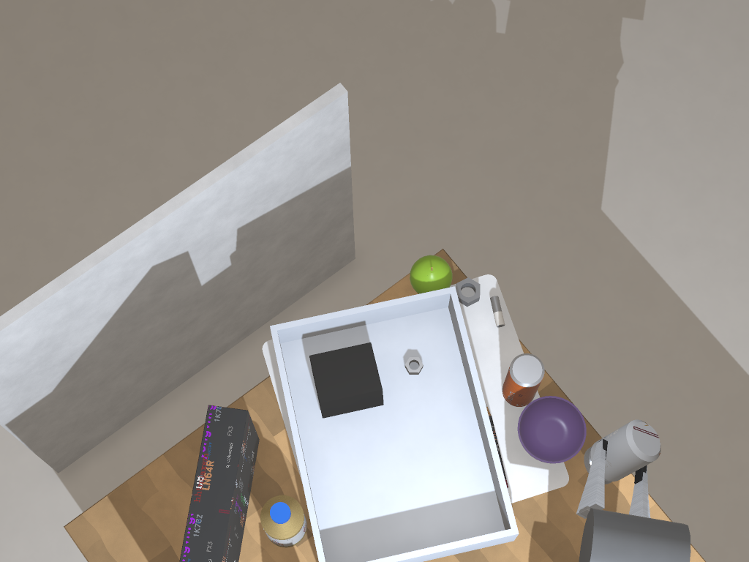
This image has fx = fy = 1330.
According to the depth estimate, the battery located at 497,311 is 2.16 metres from the camera.
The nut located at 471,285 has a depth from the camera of 2.17 metres.
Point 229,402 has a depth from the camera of 2.80 metres.
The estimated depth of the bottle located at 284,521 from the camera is 1.93 metres.
